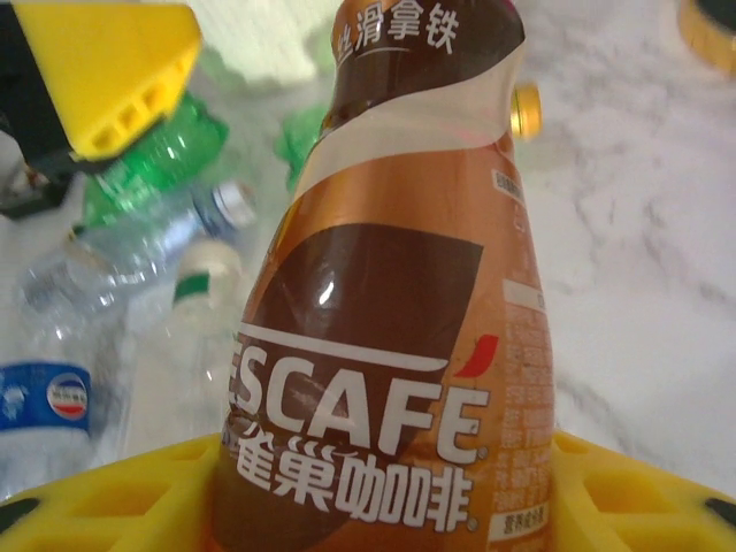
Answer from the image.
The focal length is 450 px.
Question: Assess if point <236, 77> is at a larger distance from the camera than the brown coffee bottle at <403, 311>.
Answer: Yes

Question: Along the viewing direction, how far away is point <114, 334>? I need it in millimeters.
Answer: About 331mm

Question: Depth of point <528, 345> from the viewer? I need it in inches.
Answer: About 2.5in

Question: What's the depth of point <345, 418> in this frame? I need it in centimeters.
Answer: About 5.7cm

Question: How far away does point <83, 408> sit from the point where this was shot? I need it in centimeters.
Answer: About 28.0cm

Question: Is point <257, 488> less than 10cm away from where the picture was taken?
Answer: Yes

